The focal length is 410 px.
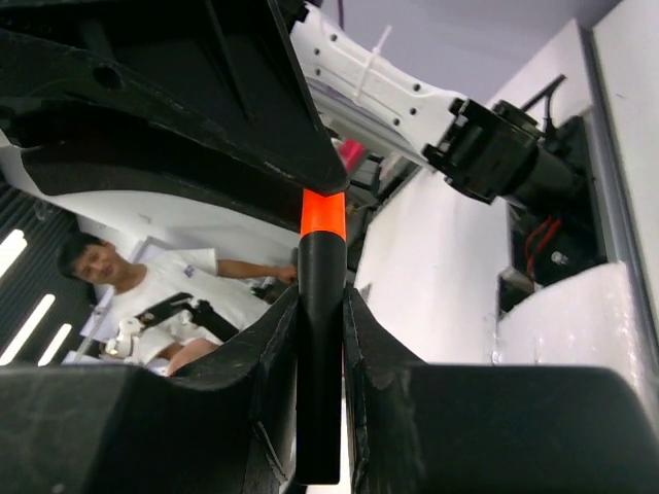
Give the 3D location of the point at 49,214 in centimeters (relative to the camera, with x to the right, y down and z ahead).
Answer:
(-229.8, -23.5, 318.4)

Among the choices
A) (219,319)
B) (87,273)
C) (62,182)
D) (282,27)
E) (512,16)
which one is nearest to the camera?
(282,27)

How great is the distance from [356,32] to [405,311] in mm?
452

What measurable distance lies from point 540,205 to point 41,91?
1.335 ft

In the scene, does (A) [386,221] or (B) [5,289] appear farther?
(B) [5,289]

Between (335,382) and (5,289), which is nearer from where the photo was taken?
(335,382)

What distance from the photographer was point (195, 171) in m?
0.16

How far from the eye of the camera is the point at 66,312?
3237 mm

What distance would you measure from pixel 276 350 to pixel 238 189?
0.09 metres

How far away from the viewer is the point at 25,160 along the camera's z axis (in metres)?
0.15

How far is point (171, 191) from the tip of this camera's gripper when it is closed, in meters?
0.07

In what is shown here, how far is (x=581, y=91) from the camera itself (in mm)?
462

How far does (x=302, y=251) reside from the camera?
13.0 centimetres

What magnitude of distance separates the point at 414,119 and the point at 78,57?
308 millimetres

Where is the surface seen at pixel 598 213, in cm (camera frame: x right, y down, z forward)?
(23.6, -2.8, 36.3)

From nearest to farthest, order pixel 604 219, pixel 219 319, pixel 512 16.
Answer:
pixel 604 219 < pixel 512 16 < pixel 219 319

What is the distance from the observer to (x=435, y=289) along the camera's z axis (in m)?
0.59

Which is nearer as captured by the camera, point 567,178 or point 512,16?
point 567,178

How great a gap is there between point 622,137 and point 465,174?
16.4cm

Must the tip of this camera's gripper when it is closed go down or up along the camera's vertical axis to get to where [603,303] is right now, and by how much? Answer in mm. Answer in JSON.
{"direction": "down", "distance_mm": 28}

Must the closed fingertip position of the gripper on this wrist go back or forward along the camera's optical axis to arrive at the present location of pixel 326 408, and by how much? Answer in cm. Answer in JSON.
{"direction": "back", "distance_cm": 4.0}

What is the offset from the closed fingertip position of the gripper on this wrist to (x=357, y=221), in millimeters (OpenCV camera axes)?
(140, -172, 2639)

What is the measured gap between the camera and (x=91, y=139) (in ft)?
0.50

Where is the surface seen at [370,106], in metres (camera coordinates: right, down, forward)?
(0.031, -0.133, 0.392)

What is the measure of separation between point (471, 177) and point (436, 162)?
35mm

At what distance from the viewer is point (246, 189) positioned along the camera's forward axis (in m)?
0.16

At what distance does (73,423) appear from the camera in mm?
31
